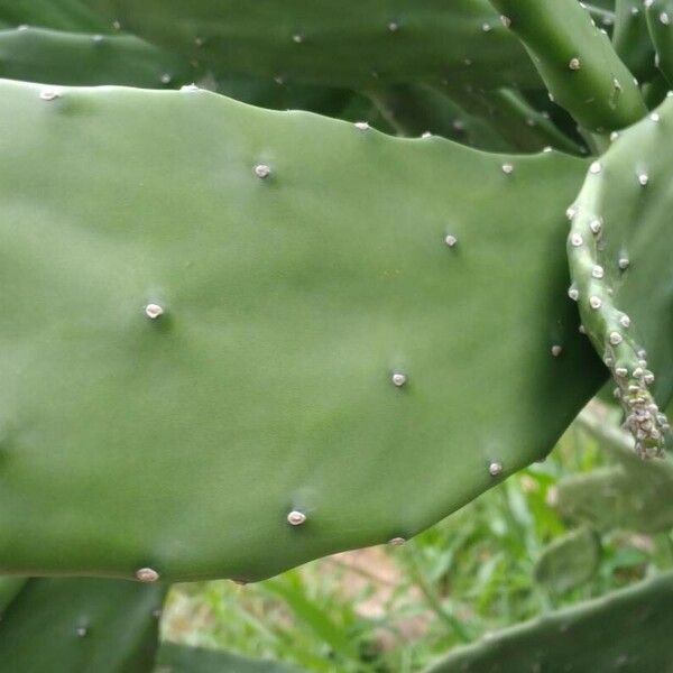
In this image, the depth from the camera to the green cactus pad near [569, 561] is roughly 44.8in.
